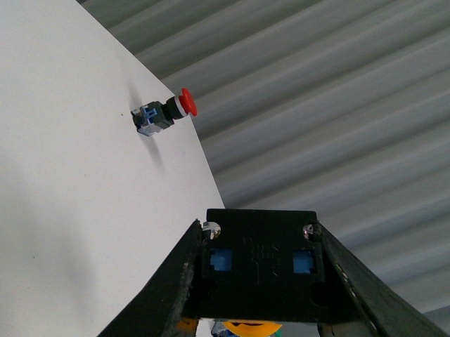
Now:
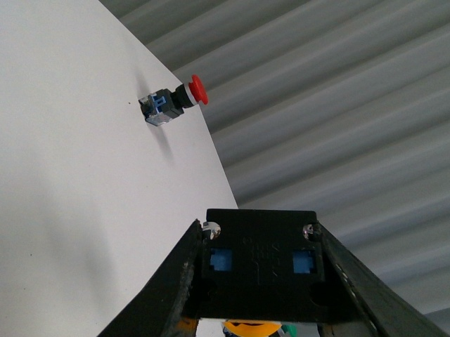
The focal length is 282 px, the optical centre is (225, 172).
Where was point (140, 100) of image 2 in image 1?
[132, 112]
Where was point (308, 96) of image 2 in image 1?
[294, 105]
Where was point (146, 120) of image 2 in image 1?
[138, 130]
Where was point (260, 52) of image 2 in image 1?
[248, 62]
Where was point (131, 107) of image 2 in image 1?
[124, 118]
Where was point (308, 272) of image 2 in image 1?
on the gripper
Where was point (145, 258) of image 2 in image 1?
[137, 262]
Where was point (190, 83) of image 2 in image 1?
[180, 96]
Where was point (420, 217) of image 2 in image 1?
[403, 221]
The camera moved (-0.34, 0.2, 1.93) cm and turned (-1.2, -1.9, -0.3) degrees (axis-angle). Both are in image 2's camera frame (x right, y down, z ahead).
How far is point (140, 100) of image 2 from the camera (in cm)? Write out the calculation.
Same point in image 1: (132, 112)
Lens distortion: small
Without the rotation = (132, 112) rotated by (1.2, 1.9, 0.3) degrees = (142, 106)
Parallax in y = 106 - 100 = 6 px, too small to triangulate
Depth: about 34.5 cm
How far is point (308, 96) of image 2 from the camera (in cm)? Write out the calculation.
Same point in image 1: (294, 105)
Lens distortion: small
Without the rotation = (294, 105) rotated by (1.2, 1.9, 0.3) degrees = (305, 99)
Parallax in x = 305 - 308 = -3 px, too small to triangulate
Depth: about 83.5 cm
